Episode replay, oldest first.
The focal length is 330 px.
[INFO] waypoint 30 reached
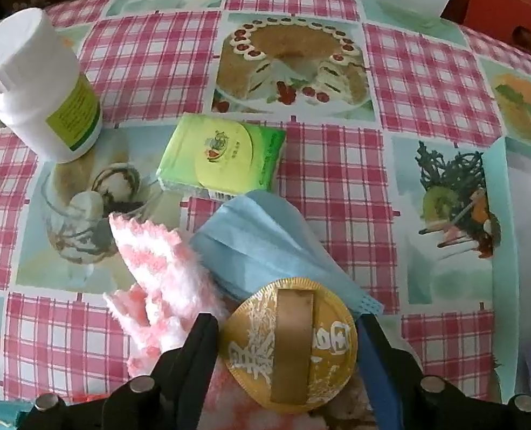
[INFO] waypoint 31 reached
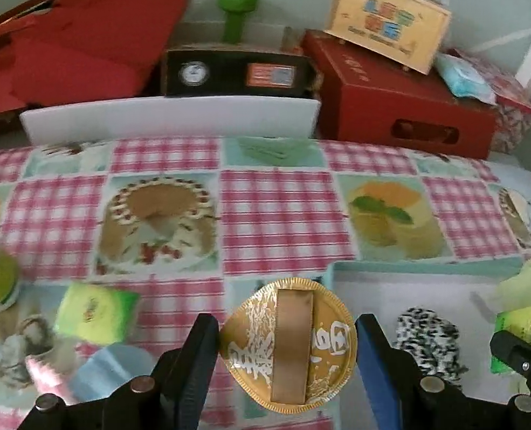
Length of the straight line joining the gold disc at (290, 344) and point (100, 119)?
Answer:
39.0cm
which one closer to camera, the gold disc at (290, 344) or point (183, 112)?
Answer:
the gold disc at (290, 344)
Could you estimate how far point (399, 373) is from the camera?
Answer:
7.9cm
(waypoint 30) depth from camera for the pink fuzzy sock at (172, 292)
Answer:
12.8cm
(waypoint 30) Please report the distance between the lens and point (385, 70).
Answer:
24.0cm
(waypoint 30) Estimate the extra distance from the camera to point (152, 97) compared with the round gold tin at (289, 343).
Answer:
11.1cm
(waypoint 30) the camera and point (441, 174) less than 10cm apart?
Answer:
no
